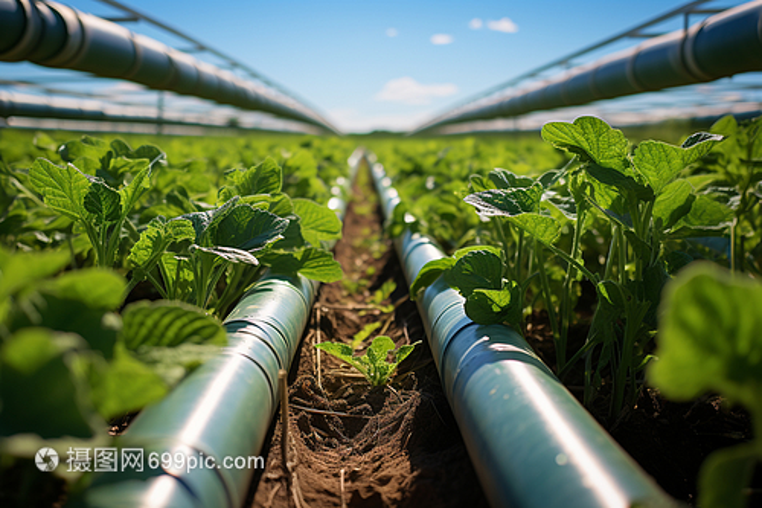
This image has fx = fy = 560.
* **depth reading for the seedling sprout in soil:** 677 millimetres
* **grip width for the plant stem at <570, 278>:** 9 millimetres
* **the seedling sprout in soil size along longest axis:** 110 millimetres
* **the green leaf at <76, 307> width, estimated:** 63 millimetres
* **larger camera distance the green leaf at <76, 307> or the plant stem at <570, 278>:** the plant stem
